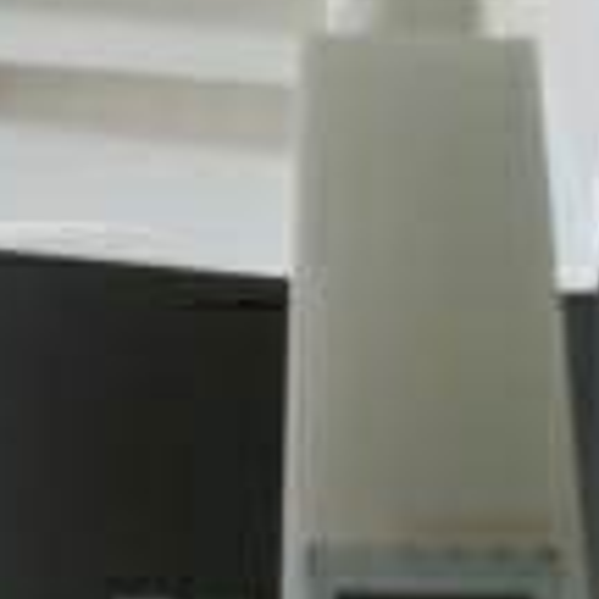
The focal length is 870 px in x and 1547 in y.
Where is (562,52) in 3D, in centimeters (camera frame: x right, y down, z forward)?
(4.5, -2.4, 14.6)

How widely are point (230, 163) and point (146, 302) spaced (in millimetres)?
75

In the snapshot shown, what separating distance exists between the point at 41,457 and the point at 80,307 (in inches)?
1.73

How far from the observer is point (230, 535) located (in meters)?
0.28

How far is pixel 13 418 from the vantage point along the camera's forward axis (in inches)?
10.11

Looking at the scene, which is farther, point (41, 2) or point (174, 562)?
point (174, 562)

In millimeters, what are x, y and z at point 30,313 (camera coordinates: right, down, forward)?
(-69, 2, 236)

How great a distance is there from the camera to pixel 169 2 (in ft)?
0.50

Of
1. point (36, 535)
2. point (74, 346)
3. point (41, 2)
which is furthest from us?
point (36, 535)

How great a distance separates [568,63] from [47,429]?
168mm

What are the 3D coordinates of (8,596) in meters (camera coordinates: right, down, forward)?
(-0.095, 0.055, 0.304)

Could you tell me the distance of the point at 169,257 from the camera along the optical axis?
0.17 meters

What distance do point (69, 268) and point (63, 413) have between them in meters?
0.04

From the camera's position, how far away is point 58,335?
0.786 feet

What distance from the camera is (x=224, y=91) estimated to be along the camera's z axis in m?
0.16

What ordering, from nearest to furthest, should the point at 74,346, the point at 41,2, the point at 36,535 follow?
the point at 41,2
the point at 74,346
the point at 36,535

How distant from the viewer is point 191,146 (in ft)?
0.53

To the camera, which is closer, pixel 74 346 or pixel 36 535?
pixel 74 346

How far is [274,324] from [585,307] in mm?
82

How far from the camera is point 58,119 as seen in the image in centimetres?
16.1

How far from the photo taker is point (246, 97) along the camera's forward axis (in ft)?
0.53
